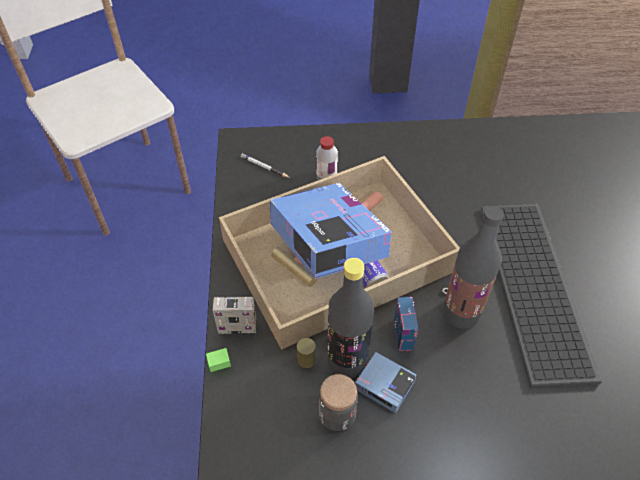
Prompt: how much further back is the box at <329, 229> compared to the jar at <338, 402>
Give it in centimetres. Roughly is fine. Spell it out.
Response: seventeen centimetres

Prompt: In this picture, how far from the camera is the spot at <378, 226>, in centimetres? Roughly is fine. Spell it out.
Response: one hundred twenty-two centimetres

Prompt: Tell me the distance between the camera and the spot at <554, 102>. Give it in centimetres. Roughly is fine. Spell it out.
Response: two hundred fifty-eight centimetres

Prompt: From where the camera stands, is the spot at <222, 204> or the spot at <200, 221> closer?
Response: the spot at <222, 204>

